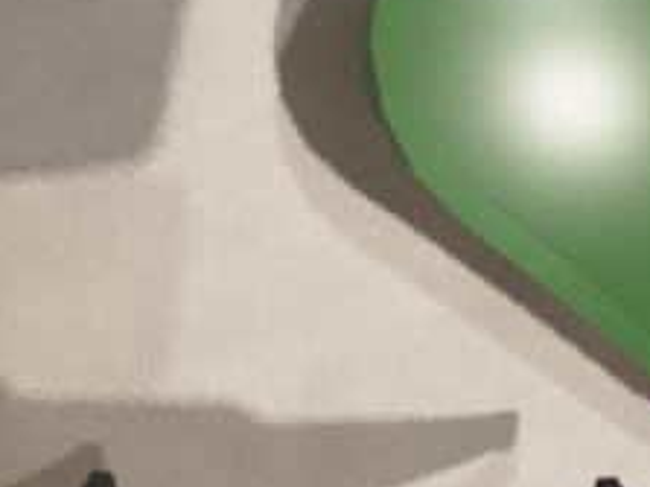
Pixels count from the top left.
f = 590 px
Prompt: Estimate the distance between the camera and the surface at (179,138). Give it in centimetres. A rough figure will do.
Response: 13

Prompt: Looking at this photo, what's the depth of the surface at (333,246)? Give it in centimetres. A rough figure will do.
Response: 13

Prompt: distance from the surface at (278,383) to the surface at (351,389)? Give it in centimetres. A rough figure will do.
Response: 2

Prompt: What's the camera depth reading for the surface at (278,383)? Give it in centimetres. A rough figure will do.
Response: 14

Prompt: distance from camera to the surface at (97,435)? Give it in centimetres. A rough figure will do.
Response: 15

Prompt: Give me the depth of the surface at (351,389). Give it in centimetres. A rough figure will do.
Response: 14

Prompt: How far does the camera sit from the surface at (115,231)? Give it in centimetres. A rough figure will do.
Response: 13

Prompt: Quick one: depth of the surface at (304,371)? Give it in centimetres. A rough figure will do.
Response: 14

